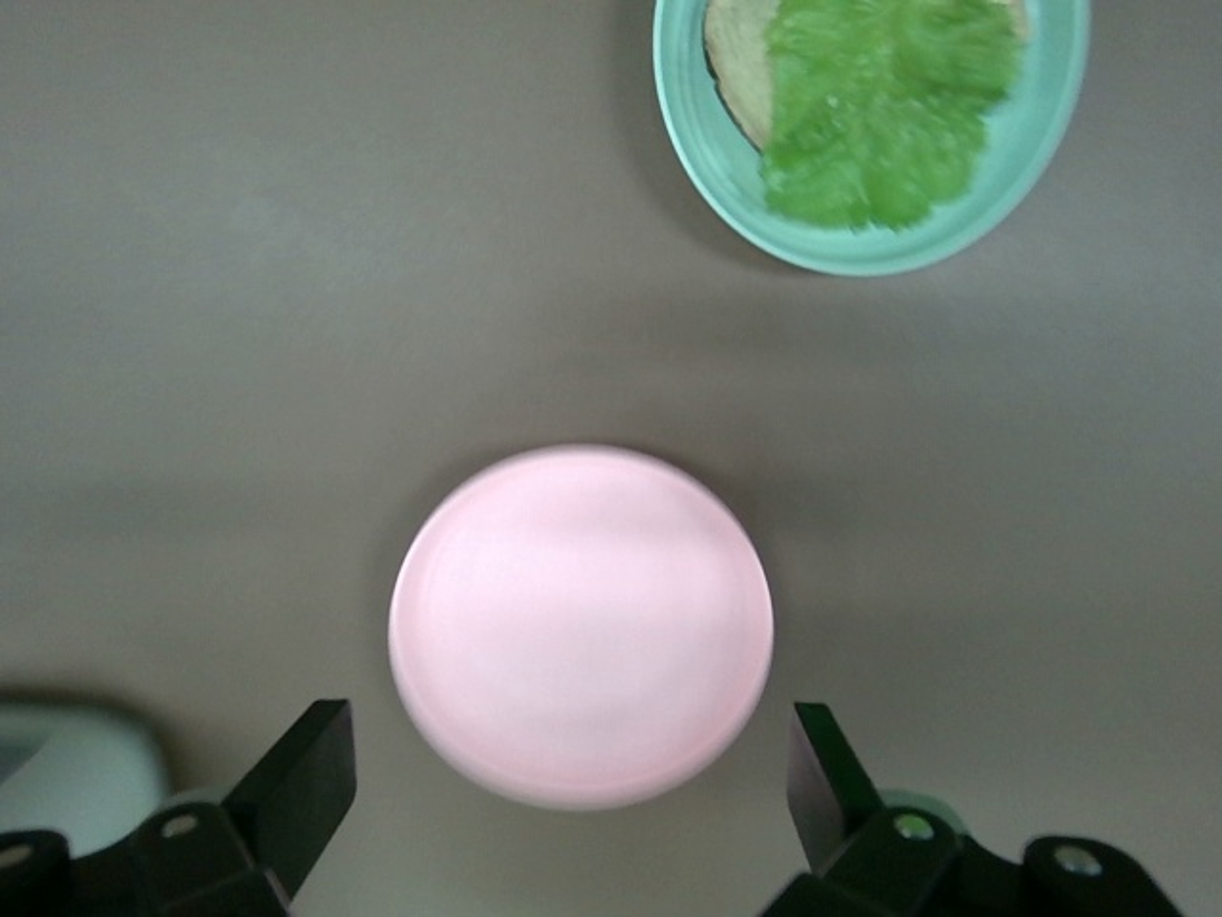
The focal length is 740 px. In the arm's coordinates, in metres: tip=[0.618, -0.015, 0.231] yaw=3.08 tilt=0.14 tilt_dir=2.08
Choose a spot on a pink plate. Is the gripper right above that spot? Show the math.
Pink plate: pixel (583, 610)
Spot straight below the gripper: (564, 499)
Error right in the image ≈ 0.008 m
Error up in the image ≈ -0.064 m
Image right, in the arm's axes = (cos(yaw), sin(yaw)) = (cos(3.08), sin(3.08)) = (-0.998, 0.062)
Image up, in the arm's axes = (-sin(yaw), cos(yaw)) = (-0.062, -0.998)
Move = error right · image right + error up · image up = 0.008 · (-0.998, 0.062) + (-0.064) · (-0.062, -0.998) = (-0.004, 0.064) m
New position = tip + move = (0.618, -0.015) + (-0.004, 0.064) = (0.614, 0.049) m
Distance to move = √((-0.004)² + 0.064²) = 0.064 m
Lined up (within 0.02 m)? 0.064 ≥ 0.02, so no
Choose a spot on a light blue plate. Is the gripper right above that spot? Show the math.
Light blue plate: pixel (1028, 125)
Spot straight below the gripper: (564, 499)
Error right in the image ≈ 0.227 m
Error up in the image ≈ 0.180 m
Image right, in the arm's axes = (cos(yaw), sin(yaw)) = (cos(3.08), sin(3.08)) = (-0.998, 0.062)
Image up, in the arm's axes = (-sin(yaw), cos(yaw)) = (-0.062, -0.998)
Move = error right · image right + error up · image up = 0.227 · (-0.998, 0.062) + 0.180 · (-0.062, -0.998) = (-0.238, -0.166) m
New position = tip + move = (0.618, -0.015) + (-0.238, -0.166) = (0.380, -0.181) m
Distance to move = √((-0.238)² + (-0.166)²) = 0.290 m
Lined up (within 0.02 m)? 0.290 ≥ 0.02, so no
